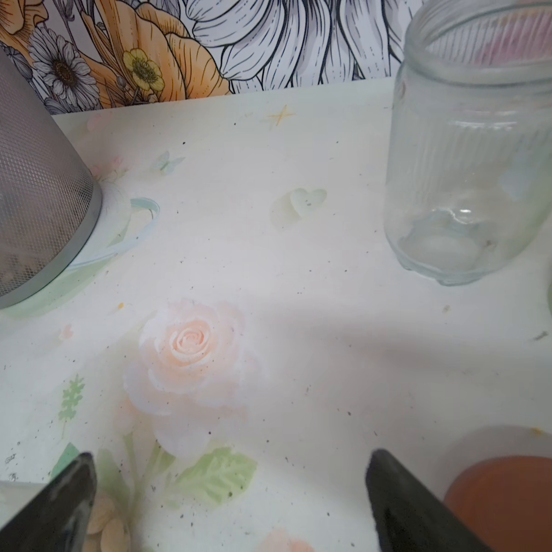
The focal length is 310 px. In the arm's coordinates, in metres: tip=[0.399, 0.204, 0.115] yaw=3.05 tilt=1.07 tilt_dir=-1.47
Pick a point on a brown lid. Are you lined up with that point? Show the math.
Brown lid: pixel (531, 503)
Where the gripper would land if it went straight down: (293, 484)
Gap right in the image ~ 0.105 m
Gap up in the image ~ -0.008 m
Image right, in the arm's axes = (cos(yaw), sin(yaw)) = (cos(3.05), sin(3.05)) = (-0.996, 0.091)
Image up, in the arm's axes = (-sin(yaw), cos(yaw)) = (-0.091, -0.996)
Move = gap right * image right + gap up * image up = 0.105 * (-0.996, 0.091) + (-0.008) * (-0.091, -0.996) = (-0.104, 0.018) m
Target = tip + move = (0.399, 0.204) + (-0.104, 0.018) = (0.295, 0.222) m
Distance to move = sqrt((-0.104)**2 + 0.018**2) = 0.106 m
Lined up (within 0.02 m)? 0.106 >= 0.02, so no
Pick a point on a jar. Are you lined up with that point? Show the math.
Jar: pixel (516, 77)
Where the gripper would land if it went straight down: (293, 484)
Gap right in the image ~ 0.106 m
Gap up in the image ~ 0.100 m
Image right, in the arm's axes = (cos(yaw), sin(yaw)) = (cos(3.05), sin(3.05)) = (-0.996, 0.091)
Image up, in the arm's axes = (-sin(yaw), cos(yaw)) = (-0.091, -0.996)
Move = gap right * image right + gap up * image up = 0.106 * (-0.996, 0.091) + 0.100 * (-0.091, -0.996) = (-0.115, -0.090) m
Target = tip + move = (0.399, 0.204) + (-0.115, -0.090) = (0.284, 0.114) m
Distance to move = sqrt((-0.115)**2 + (-0.090)**2) = 0.146 m
Lined up (within 0.02 m)? 0.146 >= 0.02, so no
